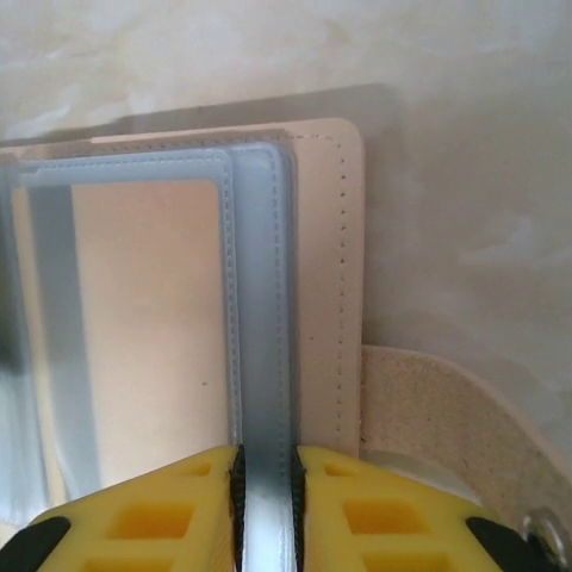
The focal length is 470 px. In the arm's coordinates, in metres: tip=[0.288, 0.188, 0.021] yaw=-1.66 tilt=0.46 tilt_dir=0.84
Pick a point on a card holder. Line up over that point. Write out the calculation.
Card holder: pixel (331, 274)
Where the gripper would land: (271, 465)
Error right in the image ≈ 0.011 m
Error up in the image ≈ 0.039 m
Image right, in the arm's axes = (cos(yaw), sin(yaw)) = (cos(-1.66), sin(-1.66)) = (-0.089, -0.996)
Image up, in the arm's axes = (-sin(yaw), cos(yaw)) = (0.996, -0.089)
Move = error right · image right + error up · image up = 0.011 · (-0.089, -0.996) + 0.039 · (0.996, -0.089) = (0.038, -0.014) m
Goal = tip + move = (0.288, 0.188) + (0.038, -0.014) = (0.326, 0.174) m
Length of the move = √(0.038² + (-0.014)²) = 0.040 m
Lined up before the move (within 0.02 m)? 0.040 ≥ 0.02, so no
